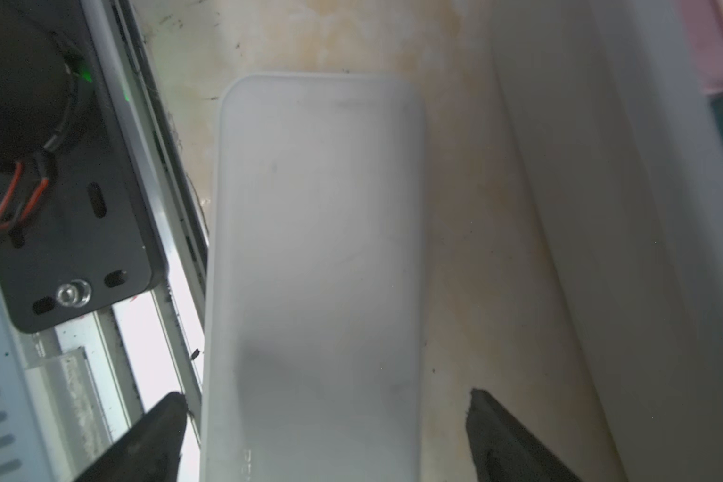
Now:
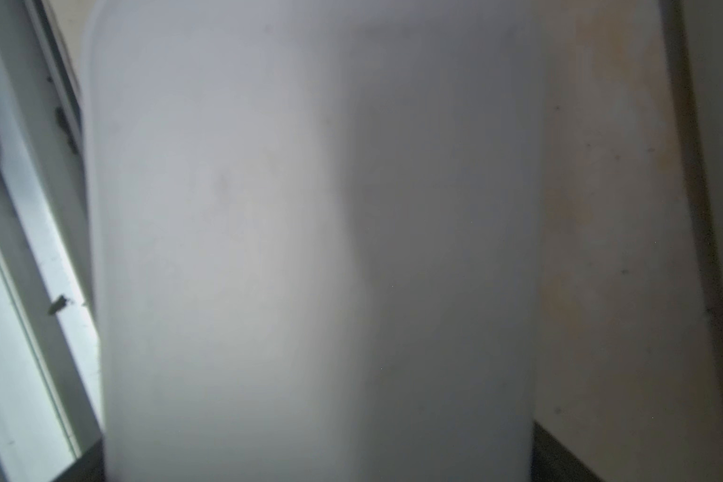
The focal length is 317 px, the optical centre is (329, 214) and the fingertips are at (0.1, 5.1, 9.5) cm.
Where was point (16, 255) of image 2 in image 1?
[171, 322]
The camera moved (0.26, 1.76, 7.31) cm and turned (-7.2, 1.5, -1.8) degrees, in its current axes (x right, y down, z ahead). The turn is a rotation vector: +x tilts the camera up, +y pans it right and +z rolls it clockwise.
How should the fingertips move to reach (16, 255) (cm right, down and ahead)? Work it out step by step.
Match in image 1: (171, 322)
Lens distortion: small
Corrected for the turn = (171, 322) rotated by (7.2, -1.5, 1.8) degrees = (163, 275)
Disparity in x = 163 - 16 = 147 px
Pixels from centre = 163 - 329 = -166 px
Depth = (focal length * move right - pixels from centre * move ahead) / disparity = (317 * 0.26 - (-166) * 7.31) / 147 = (82.42 - (-1213.46)) / 147 = 1295.88 / 147 = 8.8 cm
Right of the camera = (x - centre x) * depth / focal length = (16 - 329) * 8.8 / 317 = -8.7 cm
Down from the camera = (y - centre y) * depth / focal length = (255 - 214) * 8.8 / 317 = 1.1 cm
From the fingertips = (right, down, depth) - fingertips = (-8.7, 1.1, 8.8) - (0.1, 5.1, 9.5) = (-8.8, -4.0, -0.7) cm
Between the fingers? no
